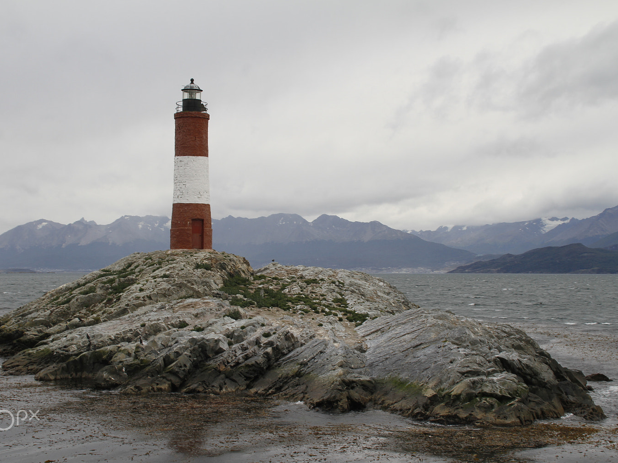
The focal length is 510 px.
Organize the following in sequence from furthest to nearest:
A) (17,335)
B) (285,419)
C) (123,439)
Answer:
1. (17,335)
2. (285,419)
3. (123,439)

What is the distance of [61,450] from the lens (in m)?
13.8

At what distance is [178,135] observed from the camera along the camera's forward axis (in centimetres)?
3973

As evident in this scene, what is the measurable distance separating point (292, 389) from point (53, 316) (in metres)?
19.8

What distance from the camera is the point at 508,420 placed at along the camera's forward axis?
55.0 feet

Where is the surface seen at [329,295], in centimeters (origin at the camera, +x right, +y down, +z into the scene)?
(137, 444, 3518)

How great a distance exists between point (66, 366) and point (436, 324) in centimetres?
1723

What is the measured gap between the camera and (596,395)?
22.1 m

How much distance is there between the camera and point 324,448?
14582 millimetres

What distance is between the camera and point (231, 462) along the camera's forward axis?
43.1ft

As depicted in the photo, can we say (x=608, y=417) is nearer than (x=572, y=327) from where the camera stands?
Yes

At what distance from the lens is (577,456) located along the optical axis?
46.5 feet

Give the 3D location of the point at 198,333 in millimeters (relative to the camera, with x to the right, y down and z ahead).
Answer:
(-5356, 4990, 24670)

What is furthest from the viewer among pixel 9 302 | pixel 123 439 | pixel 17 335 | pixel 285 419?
pixel 9 302

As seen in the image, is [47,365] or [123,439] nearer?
[123,439]

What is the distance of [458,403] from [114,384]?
14.3 m

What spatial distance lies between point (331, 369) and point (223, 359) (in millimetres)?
5021

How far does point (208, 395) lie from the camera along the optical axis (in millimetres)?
20646

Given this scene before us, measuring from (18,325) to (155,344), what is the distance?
1370 centimetres

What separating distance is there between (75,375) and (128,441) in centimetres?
1045

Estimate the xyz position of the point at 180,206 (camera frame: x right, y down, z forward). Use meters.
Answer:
(-10.02, -1.96, 39.47)

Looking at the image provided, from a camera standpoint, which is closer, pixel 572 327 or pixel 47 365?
pixel 47 365

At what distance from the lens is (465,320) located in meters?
24.8
